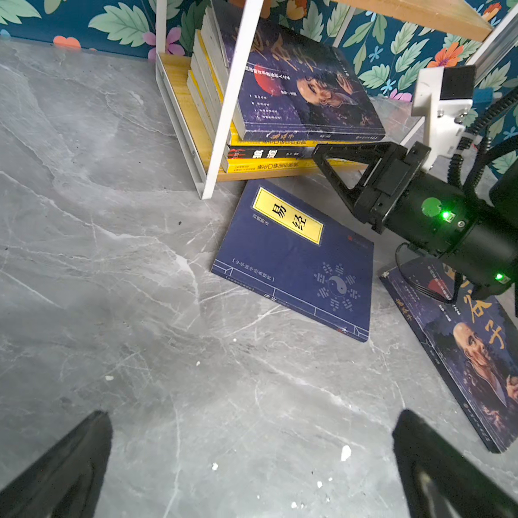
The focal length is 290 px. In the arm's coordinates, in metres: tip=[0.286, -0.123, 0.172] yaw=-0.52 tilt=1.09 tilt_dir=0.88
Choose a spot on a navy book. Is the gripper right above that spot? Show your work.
Navy book: at (289, 254)
Spot straight below the gripper: (183, 455)
Gap right in the image ~ 0.094 m
Gap up in the image ~ 0.183 m
Image right, in the arm's axes = (cos(yaw), sin(yaw)) = (cos(-0.52), sin(-0.52)) = (0.868, -0.497)
Image up, in the arm's axes = (-sin(yaw), cos(yaw)) = (0.497, 0.868)
Move = gap right * image right + gap up * image up = 0.094 * (0.868, -0.497) + 0.183 * (0.497, 0.868) = (0.173, 0.112) m
Target = tip + move = (0.286, -0.123) + (0.173, 0.112) = (0.459, -0.011) m
Distance to move = sqrt(0.173**2 + 0.112**2) = 0.206 m
Lined up (within 0.02 m)? 0.206 >= 0.02, so no
